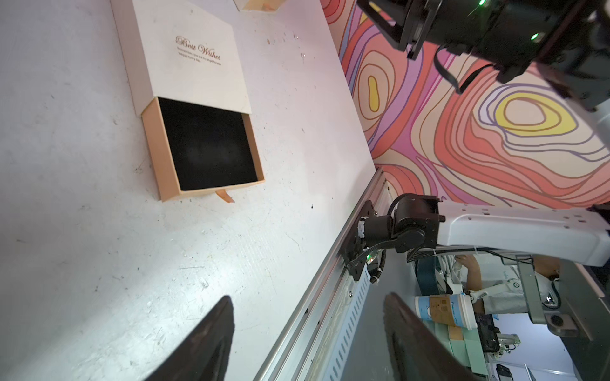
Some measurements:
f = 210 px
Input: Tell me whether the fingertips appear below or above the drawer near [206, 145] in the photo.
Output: In the photo, the fingertips are below the drawer near [206, 145].
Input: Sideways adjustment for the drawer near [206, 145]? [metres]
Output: Probably 0.086m to the left.
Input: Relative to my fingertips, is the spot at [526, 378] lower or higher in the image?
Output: In the image, the spot at [526, 378] appears lower than the fingertips.
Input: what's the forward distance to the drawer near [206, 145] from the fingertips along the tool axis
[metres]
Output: Approx. 0.117m.
